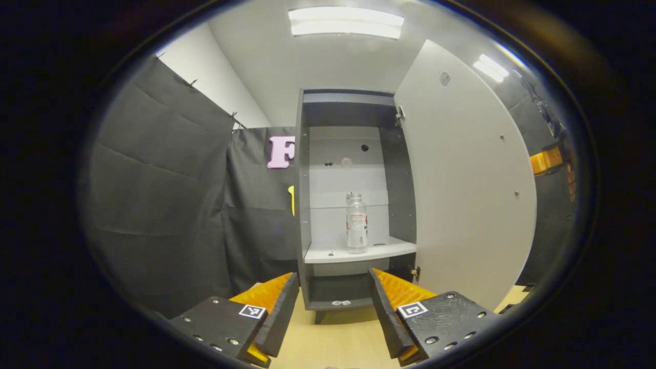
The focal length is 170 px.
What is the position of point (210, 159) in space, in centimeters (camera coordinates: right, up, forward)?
(-87.5, 22.7, 99.4)

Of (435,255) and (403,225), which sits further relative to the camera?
(403,225)

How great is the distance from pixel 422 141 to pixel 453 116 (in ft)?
0.499

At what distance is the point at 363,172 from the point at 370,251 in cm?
40.8

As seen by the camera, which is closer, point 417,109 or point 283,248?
point 417,109

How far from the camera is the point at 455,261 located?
0.243 m

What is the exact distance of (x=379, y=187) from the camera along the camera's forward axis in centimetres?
72.0

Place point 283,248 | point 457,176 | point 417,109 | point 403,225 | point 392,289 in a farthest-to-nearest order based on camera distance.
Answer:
point 283,248
point 403,225
point 417,109
point 457,176
point 392,289

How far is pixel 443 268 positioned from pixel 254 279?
3.925ft

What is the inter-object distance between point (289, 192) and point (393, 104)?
2.961 ft

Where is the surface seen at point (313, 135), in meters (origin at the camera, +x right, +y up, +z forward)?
(-0.067, 0.281, 0.762)

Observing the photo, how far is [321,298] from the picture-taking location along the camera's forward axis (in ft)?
1.498

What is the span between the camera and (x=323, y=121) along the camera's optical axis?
2.299ft

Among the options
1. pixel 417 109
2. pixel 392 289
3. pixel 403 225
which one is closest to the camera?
pixel 392 289

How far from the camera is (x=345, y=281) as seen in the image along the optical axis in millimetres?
594

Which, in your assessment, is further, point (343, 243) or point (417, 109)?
point (343, 243)

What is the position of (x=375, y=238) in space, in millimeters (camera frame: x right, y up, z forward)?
(212, -261, 663)

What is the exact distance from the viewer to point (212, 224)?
902mm

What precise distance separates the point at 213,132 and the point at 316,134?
92.4 centimetres

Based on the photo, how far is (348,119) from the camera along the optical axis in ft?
2.251

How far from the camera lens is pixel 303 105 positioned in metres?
0.559

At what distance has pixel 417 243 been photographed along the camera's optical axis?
43.1cm

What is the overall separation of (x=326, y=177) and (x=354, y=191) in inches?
5.67
